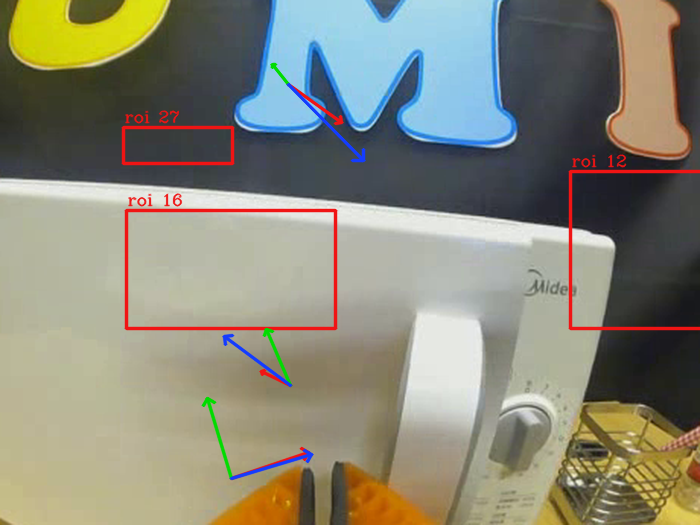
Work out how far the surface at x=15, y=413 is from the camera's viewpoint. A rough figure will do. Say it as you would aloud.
Seventeen centimetres.
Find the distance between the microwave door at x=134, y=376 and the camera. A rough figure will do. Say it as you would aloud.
Sixteen centimetres.
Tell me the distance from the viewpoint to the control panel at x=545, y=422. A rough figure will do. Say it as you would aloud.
Twenty-two centimetres.
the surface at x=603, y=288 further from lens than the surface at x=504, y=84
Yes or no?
No.
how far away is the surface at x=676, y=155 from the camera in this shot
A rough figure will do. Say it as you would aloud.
Fifty-five centimetres.
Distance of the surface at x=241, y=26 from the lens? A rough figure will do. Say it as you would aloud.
Fifty-five centimetres.
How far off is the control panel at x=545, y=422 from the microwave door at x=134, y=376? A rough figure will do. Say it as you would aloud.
Eighteen centimetres.
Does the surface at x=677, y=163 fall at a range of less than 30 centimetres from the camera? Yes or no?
No.
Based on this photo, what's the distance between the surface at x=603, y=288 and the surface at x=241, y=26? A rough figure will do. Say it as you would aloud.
Fifty-five centimetres.
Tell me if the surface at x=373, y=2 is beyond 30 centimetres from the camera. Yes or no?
Yes.
